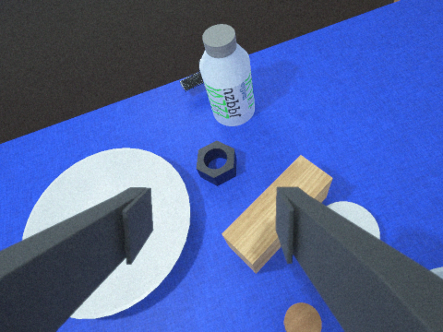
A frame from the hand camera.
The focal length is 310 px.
quick check: the nut at (214,154) or the cylinder at (302,318) closer to cam?
Answer:
The cylinder.
depth from camera for the spot at pixel (142,154)
Answer:
13 inches.
what depth is the bottle at (227,77) at
Answer:
12 inches.
From the camera's point of view, which is nearer: the spot at pixel (330,323) or the plate at (104,184)?
Answer:
The spot at pixel (330,323).
